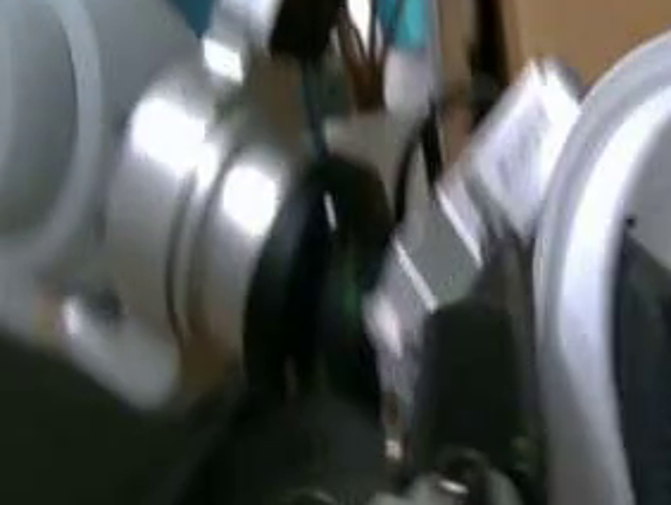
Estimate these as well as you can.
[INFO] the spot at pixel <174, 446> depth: 103.4 cm.
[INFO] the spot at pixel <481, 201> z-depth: 22.3 cm.
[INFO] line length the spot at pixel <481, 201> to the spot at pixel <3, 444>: 62.4 cm.
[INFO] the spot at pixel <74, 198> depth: 27.7 cm.
